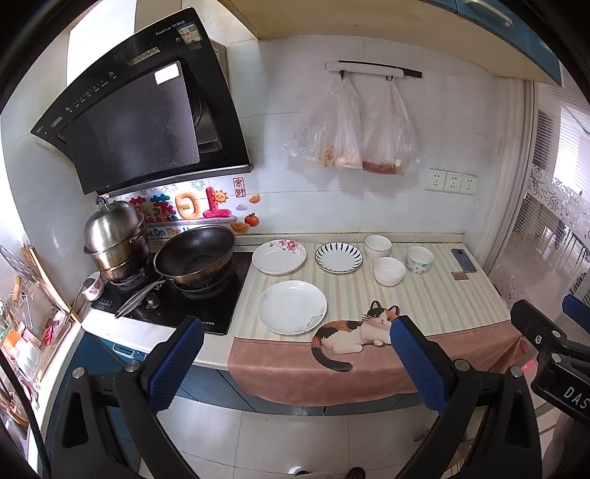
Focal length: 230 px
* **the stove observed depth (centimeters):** 71
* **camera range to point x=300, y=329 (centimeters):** 59
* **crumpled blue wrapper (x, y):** not in view
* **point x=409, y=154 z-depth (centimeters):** 60
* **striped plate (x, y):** x=339, y=257
